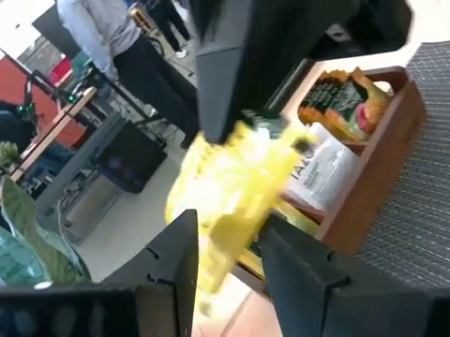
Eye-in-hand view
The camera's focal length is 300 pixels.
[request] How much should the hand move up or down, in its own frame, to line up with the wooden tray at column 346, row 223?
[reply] 3 in down
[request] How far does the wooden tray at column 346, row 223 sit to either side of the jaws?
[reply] 4 in to the right
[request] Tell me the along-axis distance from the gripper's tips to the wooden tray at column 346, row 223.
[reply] 5 in
